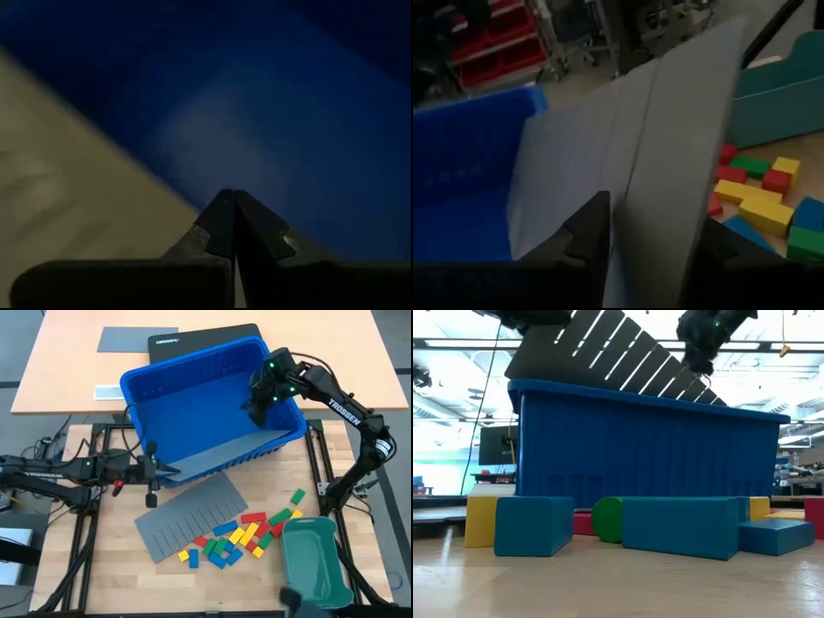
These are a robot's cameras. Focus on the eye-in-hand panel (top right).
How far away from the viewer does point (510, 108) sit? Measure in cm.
49.7
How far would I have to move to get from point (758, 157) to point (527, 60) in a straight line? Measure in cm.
323.1
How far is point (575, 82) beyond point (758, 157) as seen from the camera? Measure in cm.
259.5
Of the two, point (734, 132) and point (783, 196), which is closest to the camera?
point (783, 196)
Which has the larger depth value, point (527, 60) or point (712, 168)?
point (527, 60)
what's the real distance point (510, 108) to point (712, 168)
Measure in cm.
48.7
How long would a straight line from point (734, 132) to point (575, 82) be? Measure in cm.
279.8
